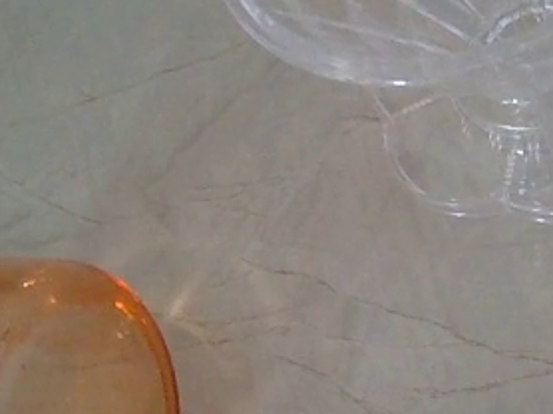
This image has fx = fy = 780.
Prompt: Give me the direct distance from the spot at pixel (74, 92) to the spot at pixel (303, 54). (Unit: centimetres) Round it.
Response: 17 cm.

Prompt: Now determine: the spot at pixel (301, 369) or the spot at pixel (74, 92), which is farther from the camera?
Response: The spot at pixel (74, 92).

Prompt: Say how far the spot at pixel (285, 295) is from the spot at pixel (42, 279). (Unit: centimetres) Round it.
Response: 9 cm.

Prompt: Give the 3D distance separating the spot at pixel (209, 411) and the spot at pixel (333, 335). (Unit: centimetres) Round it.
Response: 4 cm.

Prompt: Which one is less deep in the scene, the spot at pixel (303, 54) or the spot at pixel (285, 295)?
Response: The spot at pixel (303, 54).

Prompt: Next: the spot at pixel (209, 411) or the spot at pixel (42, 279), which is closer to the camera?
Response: The spot at pixel (209, 411).

